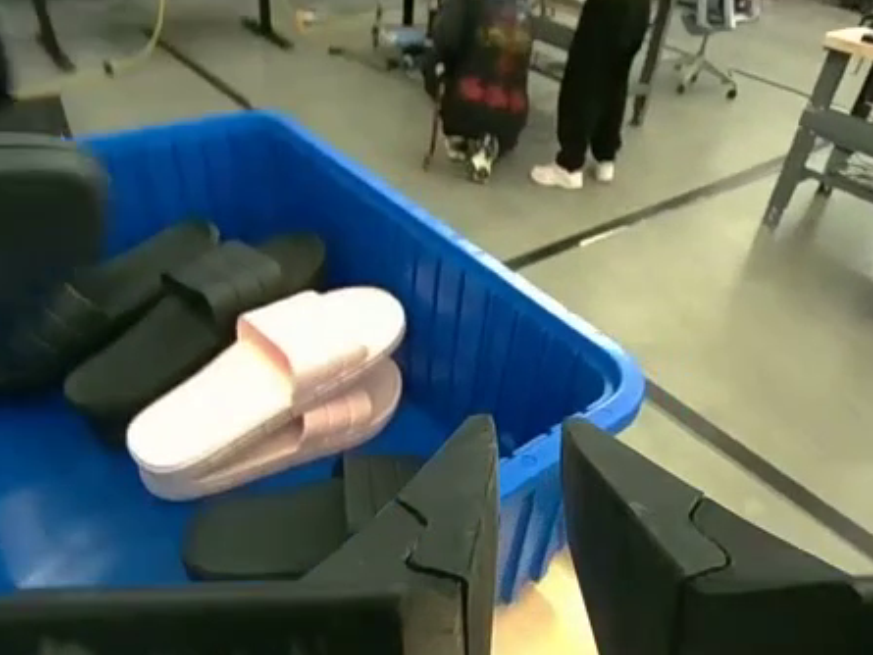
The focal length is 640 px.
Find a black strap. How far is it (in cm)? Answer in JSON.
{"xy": [230, 281], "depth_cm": 57.8}
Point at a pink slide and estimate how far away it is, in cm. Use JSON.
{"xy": [316, 338], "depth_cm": 54.3}
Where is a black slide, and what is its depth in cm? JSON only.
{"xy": [20, 359], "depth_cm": 58.6}
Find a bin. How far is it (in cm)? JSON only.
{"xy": [6, 506], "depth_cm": 52.2}
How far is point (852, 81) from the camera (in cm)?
289.7
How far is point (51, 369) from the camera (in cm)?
59.6
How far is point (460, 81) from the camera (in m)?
2.96
